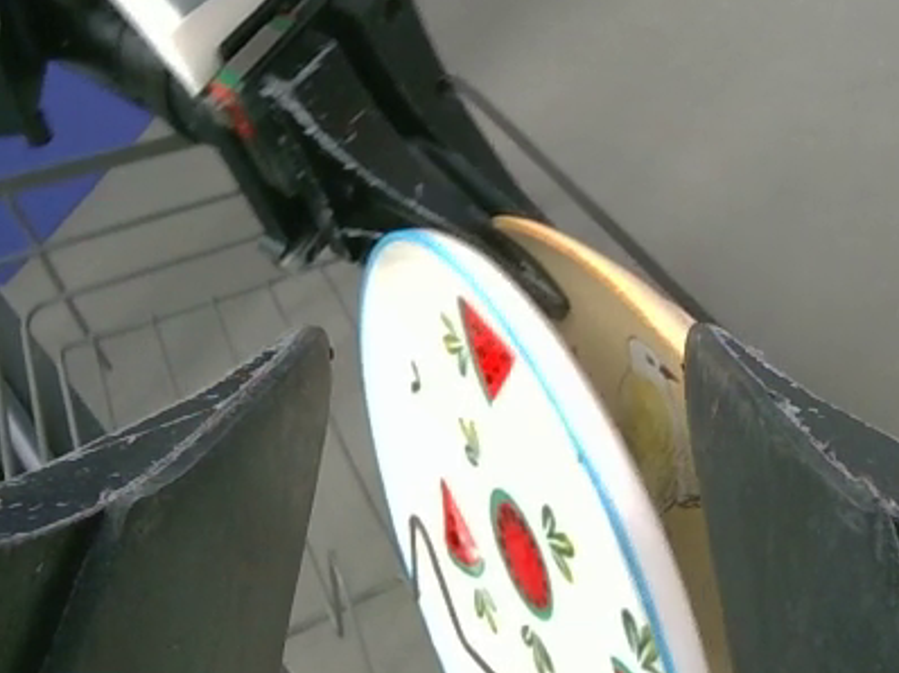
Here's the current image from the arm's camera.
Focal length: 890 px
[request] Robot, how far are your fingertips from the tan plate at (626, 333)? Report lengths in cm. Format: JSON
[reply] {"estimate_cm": 10.8}
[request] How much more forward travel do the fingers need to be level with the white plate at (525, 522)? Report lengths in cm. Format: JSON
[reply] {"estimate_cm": 1.4}
